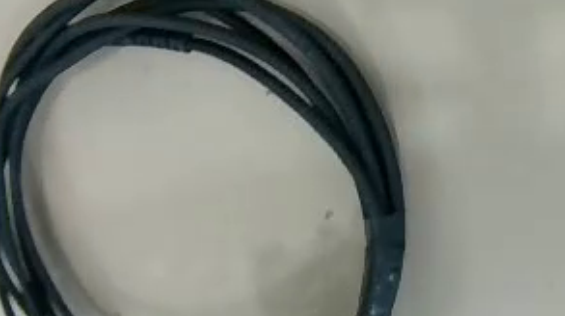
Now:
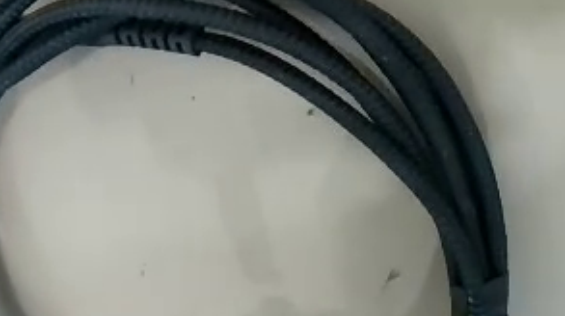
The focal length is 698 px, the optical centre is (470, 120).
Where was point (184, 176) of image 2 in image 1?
[181, 140]
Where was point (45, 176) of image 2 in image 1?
[82, 141]
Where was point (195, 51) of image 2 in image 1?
[187, 50]
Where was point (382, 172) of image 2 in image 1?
[319, 138]
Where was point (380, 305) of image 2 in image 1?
[321, 239]
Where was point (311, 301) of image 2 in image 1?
[271, 235]
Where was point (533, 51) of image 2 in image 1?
[421, 51]
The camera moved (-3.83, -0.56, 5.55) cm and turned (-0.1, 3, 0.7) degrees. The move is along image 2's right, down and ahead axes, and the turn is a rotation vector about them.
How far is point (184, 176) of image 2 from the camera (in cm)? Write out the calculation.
In image 1: (181, 140)
Lens distortion: too large to triangulate
Estimated depth ≈ 15.5 cm
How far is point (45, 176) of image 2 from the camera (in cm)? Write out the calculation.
In image 1: (82, 141)
Lens distortion: too large to triangulate
Estimated depth ≈ 15.5 cm
